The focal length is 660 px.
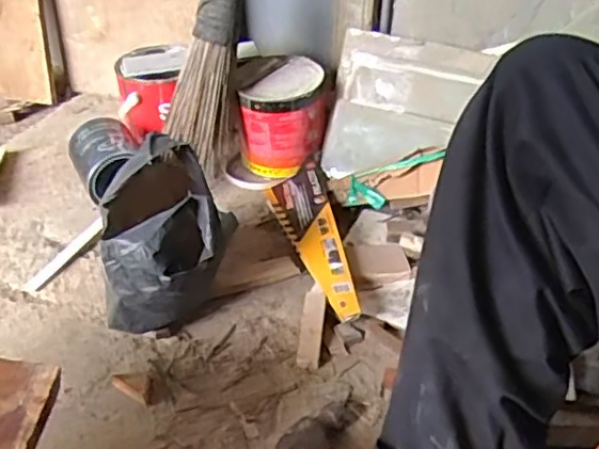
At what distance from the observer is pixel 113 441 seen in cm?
74.3

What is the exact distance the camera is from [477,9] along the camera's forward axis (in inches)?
40.92

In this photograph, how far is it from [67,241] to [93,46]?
45.8 cm

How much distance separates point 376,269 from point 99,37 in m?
0.73

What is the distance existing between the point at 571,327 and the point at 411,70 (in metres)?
0.66

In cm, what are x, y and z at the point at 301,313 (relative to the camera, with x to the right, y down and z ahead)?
(0.3, 11.9, 89.0)

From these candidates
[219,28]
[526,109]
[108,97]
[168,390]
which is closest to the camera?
[526,109]

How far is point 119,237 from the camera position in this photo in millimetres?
767

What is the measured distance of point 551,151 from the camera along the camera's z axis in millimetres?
464

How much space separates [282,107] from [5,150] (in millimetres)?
513

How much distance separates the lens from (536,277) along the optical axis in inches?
18.90

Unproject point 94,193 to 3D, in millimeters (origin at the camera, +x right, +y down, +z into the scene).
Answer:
(-314, -48, 1005)

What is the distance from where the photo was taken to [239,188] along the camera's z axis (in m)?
1.10

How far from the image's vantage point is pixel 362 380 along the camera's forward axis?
81.1 centimetres

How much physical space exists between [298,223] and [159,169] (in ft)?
0.81

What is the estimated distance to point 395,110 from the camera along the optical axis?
1.06 metres

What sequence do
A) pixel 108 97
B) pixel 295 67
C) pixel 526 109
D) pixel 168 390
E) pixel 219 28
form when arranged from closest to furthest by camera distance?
pixel 526 109, pixel 168 390, pixel 219 28, pixel 295 67, pixel 108 97

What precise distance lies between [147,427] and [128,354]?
0.360ft

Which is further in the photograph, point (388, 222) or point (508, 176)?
point (388, 222)

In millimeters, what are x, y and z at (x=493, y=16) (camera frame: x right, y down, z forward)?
(310, -332, 1035)

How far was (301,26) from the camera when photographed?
4.247 ft

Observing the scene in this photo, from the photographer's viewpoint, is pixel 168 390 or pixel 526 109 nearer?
pixel 526 109

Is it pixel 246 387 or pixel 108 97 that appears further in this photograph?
pixel 108 97
